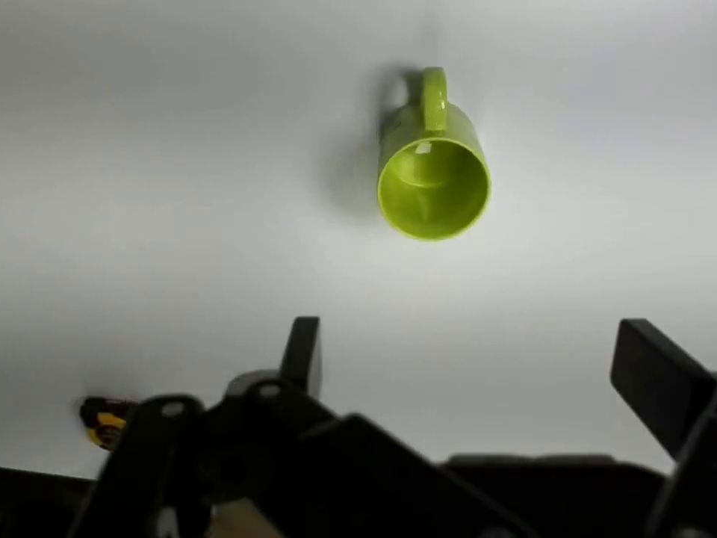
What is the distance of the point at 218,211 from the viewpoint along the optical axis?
21.17 inches

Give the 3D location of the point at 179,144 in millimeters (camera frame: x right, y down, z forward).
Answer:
(-162, -113, 500)

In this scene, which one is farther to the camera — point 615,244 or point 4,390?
point 4,390

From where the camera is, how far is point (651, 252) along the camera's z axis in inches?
21.33

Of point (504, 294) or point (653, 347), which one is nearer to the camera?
point (653, 347)

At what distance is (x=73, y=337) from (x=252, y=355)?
20.7 centimetres

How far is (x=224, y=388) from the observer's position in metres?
0.681

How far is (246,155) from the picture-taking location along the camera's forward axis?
0.503 meters

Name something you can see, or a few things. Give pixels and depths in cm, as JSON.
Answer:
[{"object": "mug", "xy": [432, 191], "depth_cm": 49.9}]

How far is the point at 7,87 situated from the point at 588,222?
0.539 metres

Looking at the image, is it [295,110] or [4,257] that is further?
[4,257]

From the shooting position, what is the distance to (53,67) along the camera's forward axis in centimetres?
46.7

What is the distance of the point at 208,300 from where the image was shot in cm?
60.2

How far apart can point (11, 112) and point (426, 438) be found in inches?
22.95

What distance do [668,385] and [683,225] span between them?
464mm

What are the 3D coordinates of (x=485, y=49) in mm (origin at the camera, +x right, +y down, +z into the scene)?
(102, -177, 443)

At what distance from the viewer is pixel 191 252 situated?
0.567 meters

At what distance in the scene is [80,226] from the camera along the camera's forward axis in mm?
556
